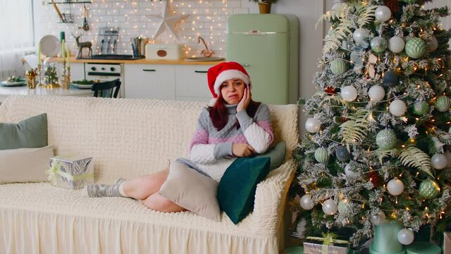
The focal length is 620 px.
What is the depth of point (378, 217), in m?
2.928
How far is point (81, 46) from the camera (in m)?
7.016
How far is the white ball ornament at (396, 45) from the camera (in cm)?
285.5
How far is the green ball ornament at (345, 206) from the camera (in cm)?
295.3
